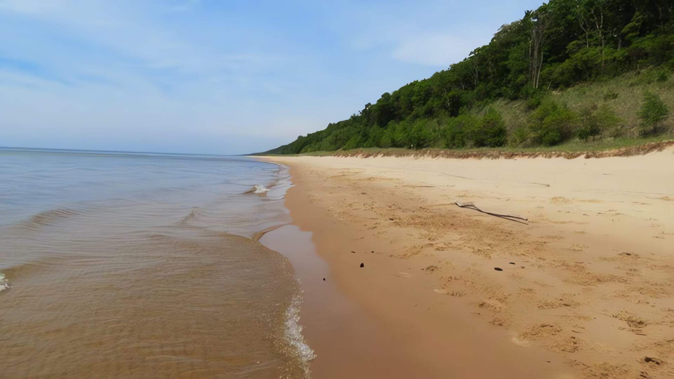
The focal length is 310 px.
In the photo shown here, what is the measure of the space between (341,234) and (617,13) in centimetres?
4634

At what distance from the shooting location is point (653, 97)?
15.9 metres

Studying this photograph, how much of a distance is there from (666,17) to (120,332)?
153 feet

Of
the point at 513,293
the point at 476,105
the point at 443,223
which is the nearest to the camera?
the point at 513,293

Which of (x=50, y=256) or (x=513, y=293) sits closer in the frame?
(x=513, y=293)

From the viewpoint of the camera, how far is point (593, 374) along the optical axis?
6.48 feet

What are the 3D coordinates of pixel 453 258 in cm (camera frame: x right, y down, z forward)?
(157, 94, 421)

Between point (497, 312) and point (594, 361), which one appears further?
point (497, 312)

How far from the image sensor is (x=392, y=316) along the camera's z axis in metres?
2.95

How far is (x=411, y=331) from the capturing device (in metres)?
2.68

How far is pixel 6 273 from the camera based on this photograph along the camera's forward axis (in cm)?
372

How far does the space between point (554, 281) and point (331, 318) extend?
2.46m

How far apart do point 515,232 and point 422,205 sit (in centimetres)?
299

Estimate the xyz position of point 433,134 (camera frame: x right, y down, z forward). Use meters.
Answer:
(9.63, -5.53, 31.00)

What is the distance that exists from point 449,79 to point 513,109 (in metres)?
22.7

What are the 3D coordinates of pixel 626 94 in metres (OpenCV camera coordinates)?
(21.07, -6.92, 22.61)

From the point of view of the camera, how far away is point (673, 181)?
25.8 ft

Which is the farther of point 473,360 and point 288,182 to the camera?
point 288,182

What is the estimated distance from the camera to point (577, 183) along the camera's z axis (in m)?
9.55

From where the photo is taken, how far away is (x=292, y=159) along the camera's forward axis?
6944 cm

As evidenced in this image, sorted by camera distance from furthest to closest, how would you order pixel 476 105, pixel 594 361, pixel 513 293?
pixel 476 105, pixel 513 293, pixel 594 361

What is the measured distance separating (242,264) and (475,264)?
3142mm

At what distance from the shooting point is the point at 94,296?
10.7 feet
